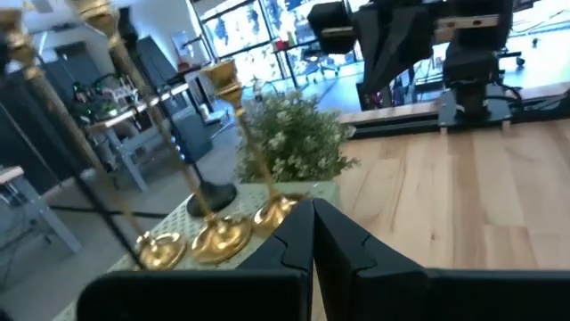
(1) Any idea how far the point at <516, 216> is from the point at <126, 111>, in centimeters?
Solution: roughly 385.2 cm
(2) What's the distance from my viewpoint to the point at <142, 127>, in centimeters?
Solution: roughly 357.9 cm
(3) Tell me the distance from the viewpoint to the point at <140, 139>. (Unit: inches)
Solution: roughly 138.2 in
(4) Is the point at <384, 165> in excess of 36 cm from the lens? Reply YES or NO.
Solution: YES
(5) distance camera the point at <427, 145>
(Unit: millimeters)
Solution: roughly 631 mm
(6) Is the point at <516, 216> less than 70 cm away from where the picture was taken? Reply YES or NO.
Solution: YES
